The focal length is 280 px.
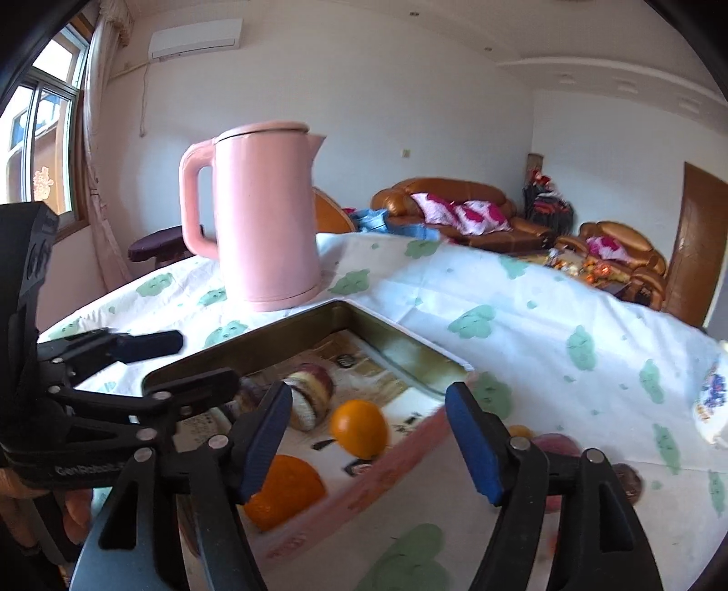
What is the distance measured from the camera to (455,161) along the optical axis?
113.19 inches

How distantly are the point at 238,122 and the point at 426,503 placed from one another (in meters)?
2.571

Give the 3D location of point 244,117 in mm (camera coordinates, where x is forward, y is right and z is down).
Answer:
(1729, -1023, -1623)

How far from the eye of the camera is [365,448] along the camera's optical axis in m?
0.154

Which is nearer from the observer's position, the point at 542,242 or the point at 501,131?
the point at 542,242

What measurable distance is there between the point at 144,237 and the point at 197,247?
6.526 ft

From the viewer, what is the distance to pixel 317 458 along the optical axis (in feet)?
0.541

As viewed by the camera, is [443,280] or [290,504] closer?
[290,504]

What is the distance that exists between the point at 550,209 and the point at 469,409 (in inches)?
159.91

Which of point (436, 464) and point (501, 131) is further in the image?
point (501, 131)

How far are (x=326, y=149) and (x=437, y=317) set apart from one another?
243.4 cm

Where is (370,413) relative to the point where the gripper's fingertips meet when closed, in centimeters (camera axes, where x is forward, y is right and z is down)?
(3.5, 0.1, 2.5)

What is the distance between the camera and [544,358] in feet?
0.844

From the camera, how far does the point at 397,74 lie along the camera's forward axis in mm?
2087

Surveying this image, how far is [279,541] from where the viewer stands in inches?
3.32

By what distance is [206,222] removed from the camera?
6.159 feet

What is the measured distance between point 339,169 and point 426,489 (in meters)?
2.648

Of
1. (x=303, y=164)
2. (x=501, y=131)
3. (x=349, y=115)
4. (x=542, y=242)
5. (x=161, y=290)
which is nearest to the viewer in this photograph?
(x=303, y=164)

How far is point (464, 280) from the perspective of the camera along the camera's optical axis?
1.140ft

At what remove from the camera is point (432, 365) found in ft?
0.686

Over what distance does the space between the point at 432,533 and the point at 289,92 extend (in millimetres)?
2727

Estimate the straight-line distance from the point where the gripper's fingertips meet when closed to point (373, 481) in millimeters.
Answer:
48

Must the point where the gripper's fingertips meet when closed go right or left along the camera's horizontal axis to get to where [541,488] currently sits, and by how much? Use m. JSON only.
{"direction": "right", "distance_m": 0.045}

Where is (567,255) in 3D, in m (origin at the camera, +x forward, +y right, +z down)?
(1.787, 1.598, -0.459)

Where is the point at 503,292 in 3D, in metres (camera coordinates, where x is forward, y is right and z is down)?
(0.326, 0.173, -0.026)

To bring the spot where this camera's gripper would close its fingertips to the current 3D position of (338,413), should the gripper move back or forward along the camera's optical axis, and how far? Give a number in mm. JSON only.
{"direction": "forward", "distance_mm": 39}

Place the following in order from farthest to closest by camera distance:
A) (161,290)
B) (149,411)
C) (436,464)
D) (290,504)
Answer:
(161,290), (436,464), (290,504), (149,411)
